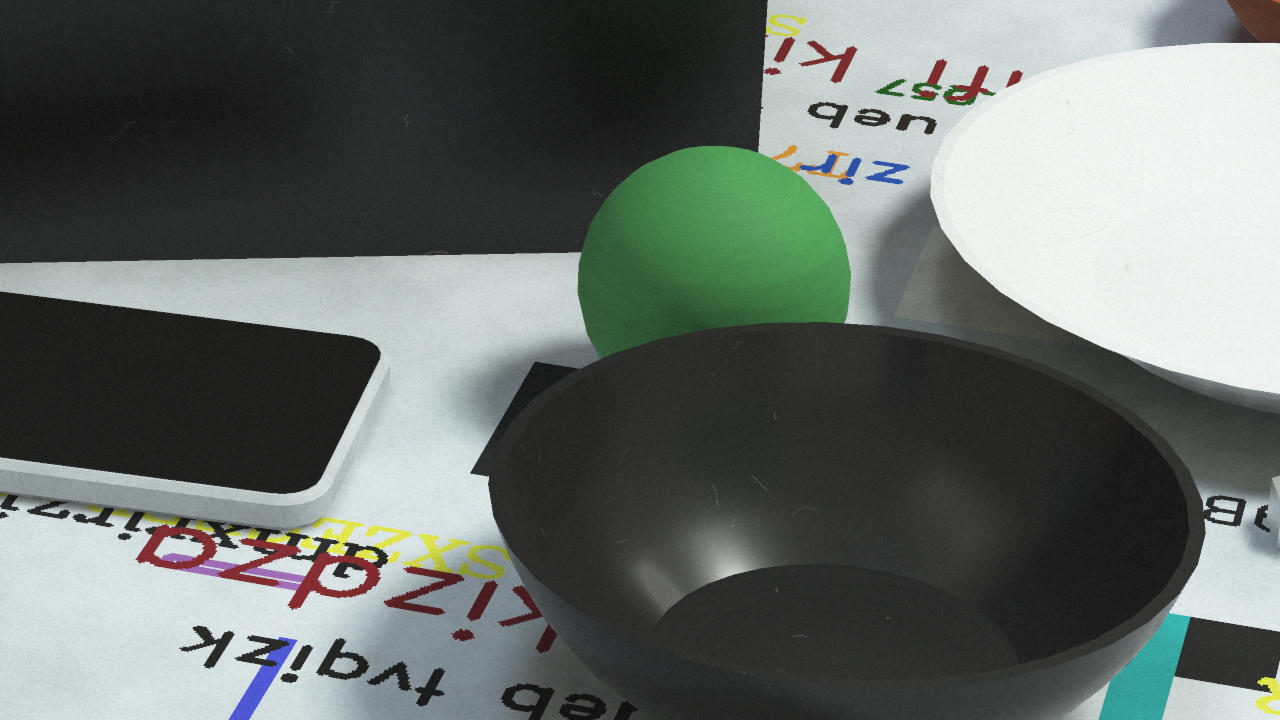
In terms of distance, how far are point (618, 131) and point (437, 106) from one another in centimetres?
4.1

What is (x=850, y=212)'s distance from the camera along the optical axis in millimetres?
1019

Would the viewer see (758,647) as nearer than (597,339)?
Yes

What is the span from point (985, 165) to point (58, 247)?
8.16 inches

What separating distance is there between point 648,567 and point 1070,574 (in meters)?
0.081

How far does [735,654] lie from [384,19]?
18.9cm

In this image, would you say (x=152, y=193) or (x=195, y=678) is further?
(x=152, y=193)

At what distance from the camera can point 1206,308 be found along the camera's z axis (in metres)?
0.976

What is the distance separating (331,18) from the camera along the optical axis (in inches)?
37.81

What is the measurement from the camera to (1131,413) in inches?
33.69

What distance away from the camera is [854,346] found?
88.1 cm

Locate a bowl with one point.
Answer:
[843, 526]

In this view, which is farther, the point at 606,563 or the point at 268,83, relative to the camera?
the point at 268,83

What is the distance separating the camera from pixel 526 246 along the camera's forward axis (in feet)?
3.258

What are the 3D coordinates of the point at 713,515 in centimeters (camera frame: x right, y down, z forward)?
(1.4, 3.1, 87.3)

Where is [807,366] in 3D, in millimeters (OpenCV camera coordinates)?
(33, 1, 881)

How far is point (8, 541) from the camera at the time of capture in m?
0.877

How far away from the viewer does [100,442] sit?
0.896 m
